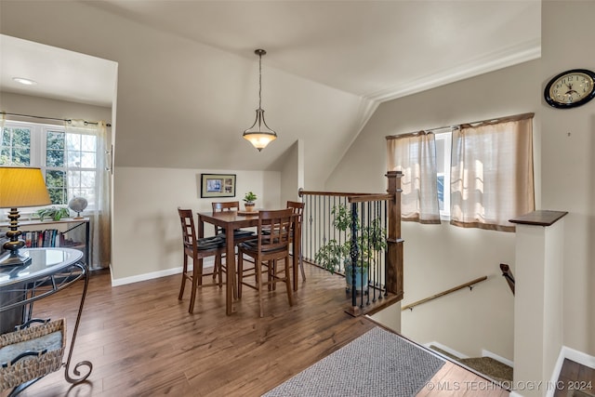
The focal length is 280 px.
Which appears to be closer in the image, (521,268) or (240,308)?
(521,268)

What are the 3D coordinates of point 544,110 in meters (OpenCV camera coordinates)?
(1.88, -0.67, 2.10)

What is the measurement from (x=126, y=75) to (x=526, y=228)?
3.46 m

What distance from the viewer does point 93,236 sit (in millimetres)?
4148

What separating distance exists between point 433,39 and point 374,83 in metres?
1.15

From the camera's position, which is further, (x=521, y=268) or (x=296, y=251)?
(x=296, y=251)

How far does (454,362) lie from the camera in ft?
6.52

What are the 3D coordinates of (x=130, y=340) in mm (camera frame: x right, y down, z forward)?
(-1378, 1175, 2271)

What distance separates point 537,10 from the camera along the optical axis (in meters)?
2.29

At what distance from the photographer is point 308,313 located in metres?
2.71

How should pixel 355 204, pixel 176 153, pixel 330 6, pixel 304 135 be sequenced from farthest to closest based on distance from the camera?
1. pixel 304 135
2. pixel 176 153
3. pixel 355 204
4. pixel 330 6

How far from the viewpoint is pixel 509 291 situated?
126 inches

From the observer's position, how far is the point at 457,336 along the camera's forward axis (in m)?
3.65

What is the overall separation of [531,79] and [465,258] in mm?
2206

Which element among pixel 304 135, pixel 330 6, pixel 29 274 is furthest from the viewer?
pixel 304 135

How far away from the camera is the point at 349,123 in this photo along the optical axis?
15.4ft

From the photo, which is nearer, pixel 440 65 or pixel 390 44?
pixel 390 44

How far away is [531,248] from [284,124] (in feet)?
10.8

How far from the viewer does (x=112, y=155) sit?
12.4 ft

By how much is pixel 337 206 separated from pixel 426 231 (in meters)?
1.44

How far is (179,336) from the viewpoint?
7.66ft

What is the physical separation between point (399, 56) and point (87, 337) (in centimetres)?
408

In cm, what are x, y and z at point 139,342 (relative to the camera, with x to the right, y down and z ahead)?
(-129, 118, 224)
